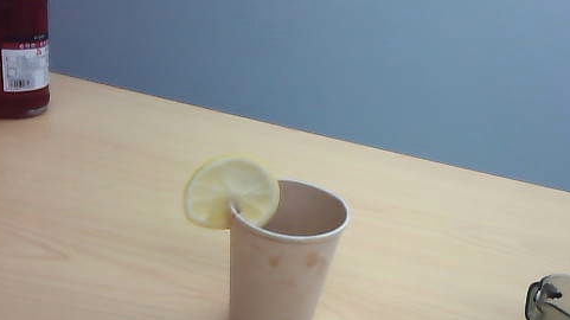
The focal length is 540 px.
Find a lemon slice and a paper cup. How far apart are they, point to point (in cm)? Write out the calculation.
Lemon slice: pixel (228, 180), depth ≈ 30.6 cm
Paper cup: pixel (280, 261), depth ≈ 29.9 cm
Difference across the image ≈ 5.5 cm
Depth difference = 30.6 − 29.9 = 0.7 cm
Distance = √(difference across the image² + depth difference²) = √(5.5² + 0.7²) = 5.5 cm
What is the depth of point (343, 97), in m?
0.72
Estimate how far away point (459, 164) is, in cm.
74.1
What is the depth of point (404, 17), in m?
0.67
